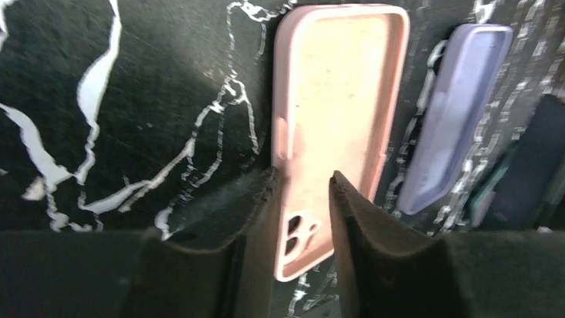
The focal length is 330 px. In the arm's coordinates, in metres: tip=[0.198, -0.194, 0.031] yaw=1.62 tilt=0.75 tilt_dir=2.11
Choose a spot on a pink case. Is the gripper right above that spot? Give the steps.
Pink case: pixel (340, 45)
Where the gripper would land: (292, 168)
Gap right in the image: about 0.032 m
Gap up in the image: about 0.051 m
Image right, in the arm's axes = (cos(yaw), sin(yaw)) = (cos(1.62), sin(1.62)) = (-0.049, 0.999)
Image up, in the arm's axes = (-sin(yaw), cos(yaw)) = (-0.999, -0.049)
Move = gap right * image right + gap up * image up = 0.032 * (-0.049, 0.999) + 0.051 * (-0.999, -0.049) = (-0.053, 0.029) m
Goal = tip + move = (0.198, -0.194) + (-0.053, 0.029) = (0.145, -0.165) m
Length of the move = sqrt((-0.053)^2 + 0.029^2) = 0.060 m
Lined up (within 0.02 m)? 0.060 >= 0.02, so no
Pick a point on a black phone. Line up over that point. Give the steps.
Black phone: pixel (530, 188)
Where the gripper would land: (292, 168)
Gap right in the image: about 0.100 m
Gap up in the image: about -0.018 m
Image right, in the arm's axes = (cos(yaw), sin(yaw)) = (cos(1.62), sin(1.62)) = (-0.049, 0.999)
Image up, in the arm's axes = (-sin(yaw), cos(yaw)) = (-0.999, -0.049)
Move = gap right * image right + gap up * image up = 0.100 * (-0.049, 0.999) + (-0.018) * (-0.999, -0.049) = (0.013, 0.101) m
Goal = tip + move = (0.198, -0.194) + (0.013, 0.101) = (0.211, -0.093) m
Length of the move = sqrt(0.013^2 + 0.101^2) = 0.102 m
Lined up before the move (within 0.02 m)? 0.102 >= 0.02, so no
